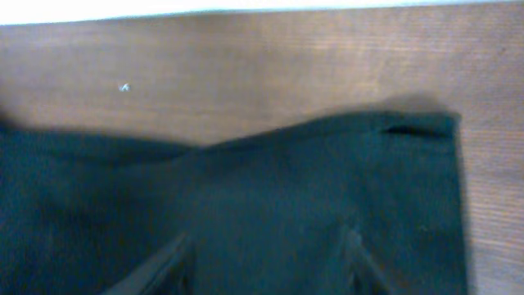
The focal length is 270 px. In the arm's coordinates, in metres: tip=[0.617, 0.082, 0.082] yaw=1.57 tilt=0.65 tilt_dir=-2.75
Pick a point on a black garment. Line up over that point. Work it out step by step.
Black garment: at (313, 205)
Spot straight below the gripper: (295, 219)
Gap right in the image ≈ 0.013 m
Gap up in the image ≈ 0.009 m
Image right, in the arm's axes = (cos(yaw), sin(yaw)) = (cos(1.57), sin(1.57)) = (0.001, 1.000)
Image up, in the arm's axes = (-sin(yaw), cos(yaw)) = (-1.000, 0.001)
Move = gap right · image right + gap up · image up = 0.013 · (0.001, 1.000) + 0.009 · (-1.000, 0.001) = (-0.009, 0.013) m
Target = tip + move = (0.617, 0.082) + (-0.009, 0.013) = (0.608, 0.095) m
Distance to move = √((-0.009)² + 0.013²) = 0.016 m
Lined up already (within 0.02 m)? 0.016 < 0.02, so yes
